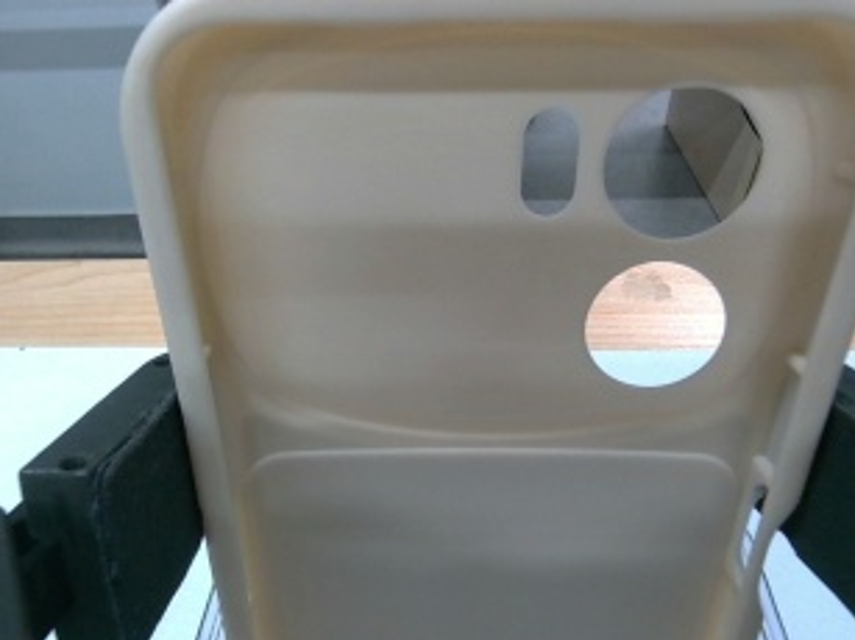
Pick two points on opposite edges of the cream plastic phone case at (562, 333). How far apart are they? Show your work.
Real size ≈ 7.5 cm
Edge pixels: (168, 333), (850, 333)
Size in the image = 850 - 168 = 682 px
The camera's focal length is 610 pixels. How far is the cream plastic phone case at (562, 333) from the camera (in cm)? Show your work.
Distance from the camera = focal length × real size / size in the image = 610 × 7.5 / 682 = 6.7 cm
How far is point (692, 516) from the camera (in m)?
0.078
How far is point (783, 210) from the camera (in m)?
0.065
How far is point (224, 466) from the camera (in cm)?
7.4
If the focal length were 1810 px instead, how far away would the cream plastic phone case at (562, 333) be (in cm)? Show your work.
Distance from the camera = focal length × real size / size in the image = 1810 × 7.5 / 682 = 19.9 cm
